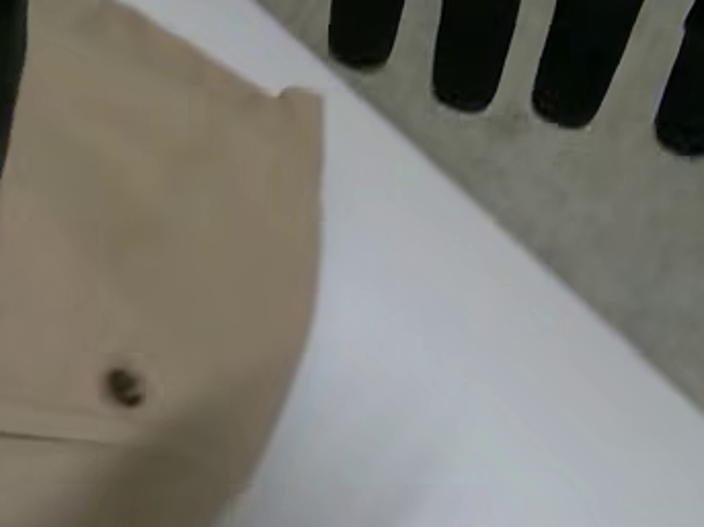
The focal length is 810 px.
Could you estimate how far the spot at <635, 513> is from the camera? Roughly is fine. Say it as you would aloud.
Fifty-one centimetres.
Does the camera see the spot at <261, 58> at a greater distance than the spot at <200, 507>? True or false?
True.
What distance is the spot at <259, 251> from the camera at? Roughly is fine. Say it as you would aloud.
Forty-eight centimetres.
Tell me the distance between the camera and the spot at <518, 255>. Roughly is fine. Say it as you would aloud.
Sixty-nine centimetres.
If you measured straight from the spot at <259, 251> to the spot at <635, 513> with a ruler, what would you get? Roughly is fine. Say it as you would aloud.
Twenty-nine centimetres.
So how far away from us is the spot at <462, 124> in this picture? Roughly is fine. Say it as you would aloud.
Seventy-one centimetres.
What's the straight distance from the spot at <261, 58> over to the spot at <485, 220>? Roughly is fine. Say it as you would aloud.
Twenty-four centimetres.
